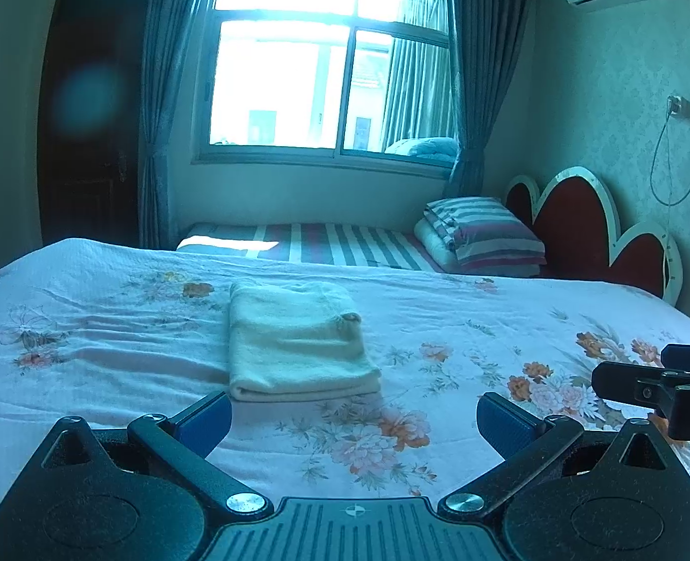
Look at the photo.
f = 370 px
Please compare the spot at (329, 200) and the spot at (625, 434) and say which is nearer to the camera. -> The spot at (625, 434)
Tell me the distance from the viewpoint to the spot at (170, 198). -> 6.9 ft
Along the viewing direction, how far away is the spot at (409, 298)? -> 2.5 ft
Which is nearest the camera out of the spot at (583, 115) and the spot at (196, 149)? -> The spot at (583, 115)
